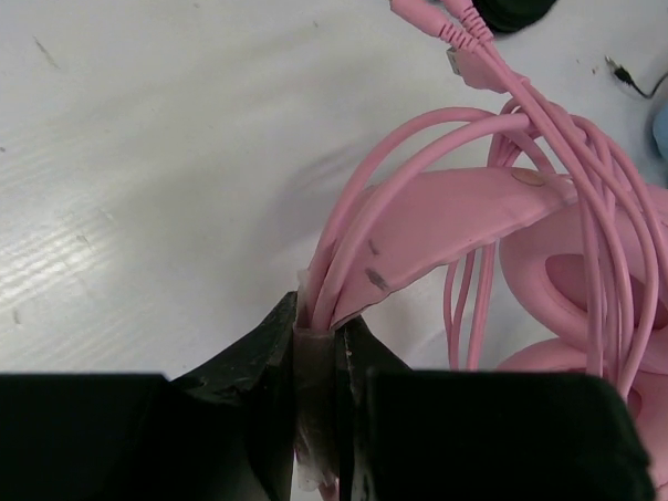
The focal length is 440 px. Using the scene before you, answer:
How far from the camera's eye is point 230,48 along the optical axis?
25.4 centimetres

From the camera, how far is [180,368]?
9.85 inches

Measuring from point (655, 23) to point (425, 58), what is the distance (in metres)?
0.288

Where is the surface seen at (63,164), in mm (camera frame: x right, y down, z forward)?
(-138, -44, 221)

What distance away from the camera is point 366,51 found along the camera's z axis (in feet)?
0.959

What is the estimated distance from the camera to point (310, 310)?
121 mm

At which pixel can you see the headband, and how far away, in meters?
[448, 215], 0.129 meters

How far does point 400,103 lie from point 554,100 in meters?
0.159

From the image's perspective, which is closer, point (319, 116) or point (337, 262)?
point (337, 262)

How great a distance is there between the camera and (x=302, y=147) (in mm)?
276

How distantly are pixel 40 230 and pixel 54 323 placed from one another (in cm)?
4.8

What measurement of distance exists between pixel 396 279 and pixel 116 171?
18.3cm

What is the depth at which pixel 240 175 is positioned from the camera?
0.260 metres

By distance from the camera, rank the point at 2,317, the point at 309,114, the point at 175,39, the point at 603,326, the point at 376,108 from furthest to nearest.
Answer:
the point at 376,108
the point at 309,114
the point at 175,39
the point at 2,317
the point at 603,326

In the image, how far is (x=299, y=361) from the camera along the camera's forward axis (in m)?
0.114

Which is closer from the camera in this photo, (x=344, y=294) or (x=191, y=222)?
(x=344, y=294)

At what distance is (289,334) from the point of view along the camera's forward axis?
0.109 meters

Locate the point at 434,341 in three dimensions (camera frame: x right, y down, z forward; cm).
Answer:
(7.6, 6.9, 32.7)
